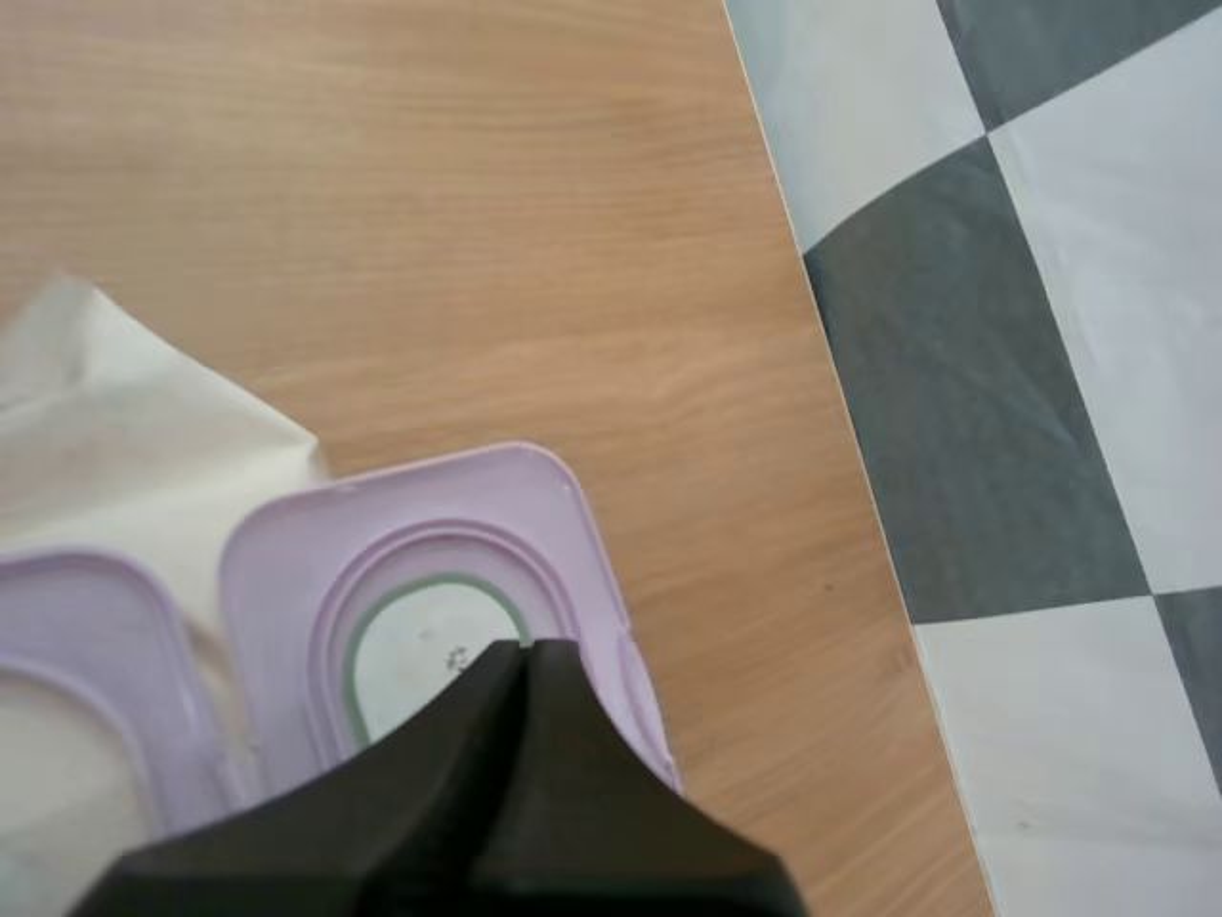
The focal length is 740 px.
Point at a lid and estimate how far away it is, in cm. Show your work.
Pixel: (371, 583)
Edge pixels: (245, 691), (624, 606)
Size in the image = √((624 − 245)² + (691 − 606)²) = 388 px
Actual size ≈ 6.7 cm
Depth = focal length × actual size / size in the image = 740 × 6.7 / 388 = 12.8 cm
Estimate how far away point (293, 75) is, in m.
0.211
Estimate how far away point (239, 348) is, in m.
0.190
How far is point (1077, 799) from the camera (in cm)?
25.0
